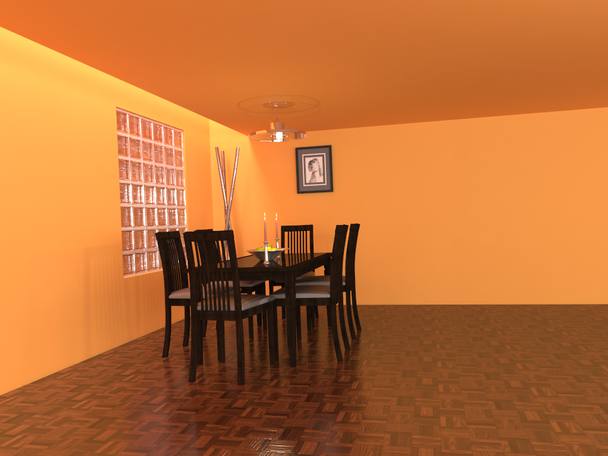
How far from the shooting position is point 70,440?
2088mm

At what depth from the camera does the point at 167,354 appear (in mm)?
3366

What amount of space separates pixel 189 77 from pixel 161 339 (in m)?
1.91

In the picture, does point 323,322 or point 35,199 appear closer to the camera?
point 35,199

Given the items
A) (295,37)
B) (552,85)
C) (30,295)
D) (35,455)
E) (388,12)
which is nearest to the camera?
(35,455)

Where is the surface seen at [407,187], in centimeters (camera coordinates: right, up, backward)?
(97, 38, -498)

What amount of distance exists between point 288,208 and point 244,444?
3.43m

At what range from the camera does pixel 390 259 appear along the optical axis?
16.5 feet

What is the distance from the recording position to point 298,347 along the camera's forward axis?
349cm

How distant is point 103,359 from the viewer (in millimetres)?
3365

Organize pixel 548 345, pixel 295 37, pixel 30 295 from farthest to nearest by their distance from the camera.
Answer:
pixel 548 345 → pixel 30 295 → pixel 295 37

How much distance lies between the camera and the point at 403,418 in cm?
217

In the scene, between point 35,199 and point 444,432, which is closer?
point 444,432

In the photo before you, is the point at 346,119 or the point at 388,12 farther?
the point at 346,119

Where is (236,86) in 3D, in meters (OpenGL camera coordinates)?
(-0.43, 0.91, -3.38)

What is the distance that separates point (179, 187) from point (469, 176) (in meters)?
2.66

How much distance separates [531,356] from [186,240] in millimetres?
2057

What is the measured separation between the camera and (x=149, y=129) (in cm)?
429

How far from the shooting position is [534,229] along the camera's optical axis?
473cm

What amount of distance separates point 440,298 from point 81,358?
10.3 feet

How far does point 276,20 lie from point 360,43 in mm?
525

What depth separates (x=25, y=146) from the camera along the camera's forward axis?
2.93m

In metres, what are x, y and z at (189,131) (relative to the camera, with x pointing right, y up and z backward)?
(-1.08, 0.91, -4.97)
